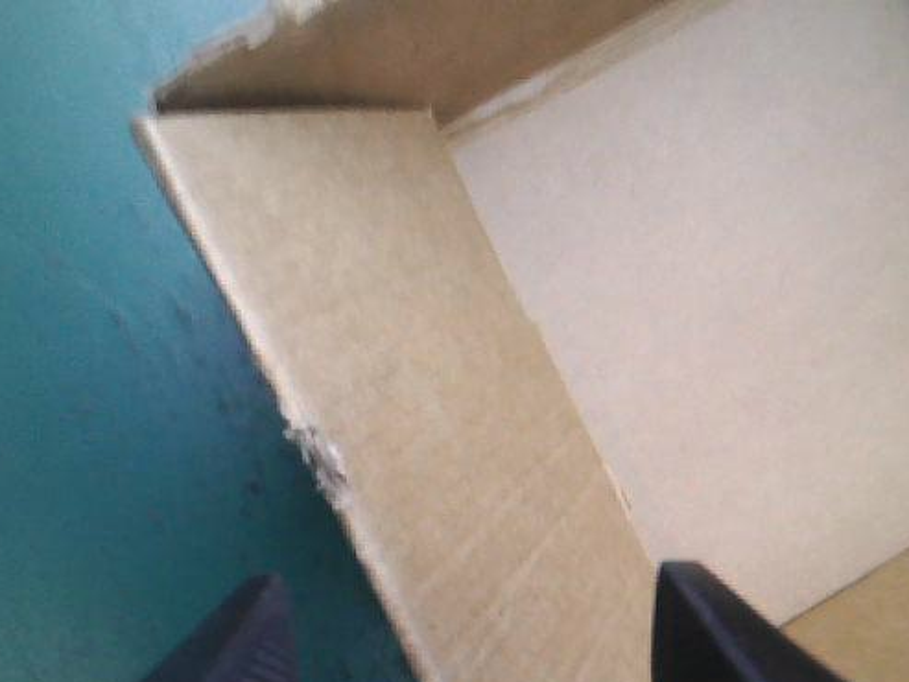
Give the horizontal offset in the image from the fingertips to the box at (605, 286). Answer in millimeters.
Right 42 mm
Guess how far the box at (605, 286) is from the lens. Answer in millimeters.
275 mm
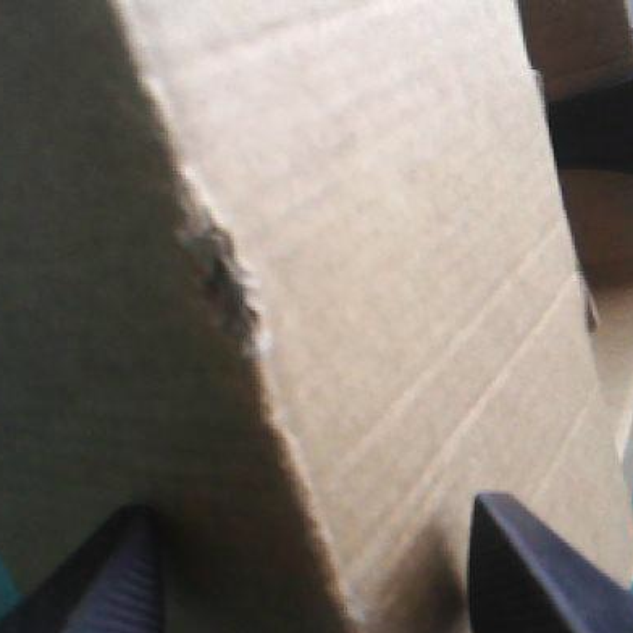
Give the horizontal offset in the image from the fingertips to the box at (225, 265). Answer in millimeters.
Left 11 mm
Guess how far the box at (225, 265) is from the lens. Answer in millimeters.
95 mm
